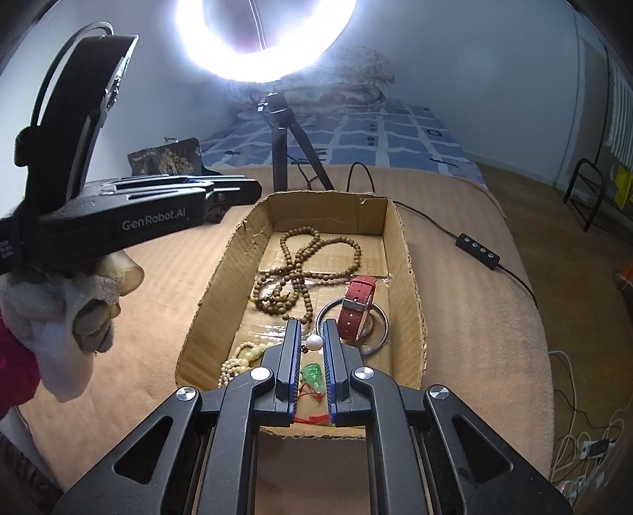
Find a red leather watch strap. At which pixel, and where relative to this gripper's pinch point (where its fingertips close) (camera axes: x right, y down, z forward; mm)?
(356, 309), offset (34, -1, 56)

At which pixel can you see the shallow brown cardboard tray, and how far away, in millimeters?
(408, 277), 203 millimeters

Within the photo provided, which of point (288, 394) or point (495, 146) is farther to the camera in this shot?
point (495, 146)

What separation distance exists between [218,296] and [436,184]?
1.419ft

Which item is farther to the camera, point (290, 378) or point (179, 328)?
point (179, 328)

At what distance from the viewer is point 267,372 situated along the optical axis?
76 mm

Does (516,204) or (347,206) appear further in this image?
(516,204)

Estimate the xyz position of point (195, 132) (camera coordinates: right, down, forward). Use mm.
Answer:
(-493, -551, 839)

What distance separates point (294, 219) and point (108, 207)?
273 mm

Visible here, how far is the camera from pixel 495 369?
0.580 feet

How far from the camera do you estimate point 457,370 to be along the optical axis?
0.607 ft

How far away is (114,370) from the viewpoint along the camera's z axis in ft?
0.679

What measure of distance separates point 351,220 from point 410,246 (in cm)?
8.8

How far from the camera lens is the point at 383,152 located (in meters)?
0.566

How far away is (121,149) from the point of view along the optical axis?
1.735ft

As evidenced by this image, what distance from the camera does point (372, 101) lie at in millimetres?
844

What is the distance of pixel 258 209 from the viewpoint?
0.297m

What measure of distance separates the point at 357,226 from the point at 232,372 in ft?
0.772

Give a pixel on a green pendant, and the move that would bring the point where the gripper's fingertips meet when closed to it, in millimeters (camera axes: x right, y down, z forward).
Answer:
(313, 374), offset (0, 59, 65)

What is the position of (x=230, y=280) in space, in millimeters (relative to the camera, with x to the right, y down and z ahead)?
(-82, 17, 238)
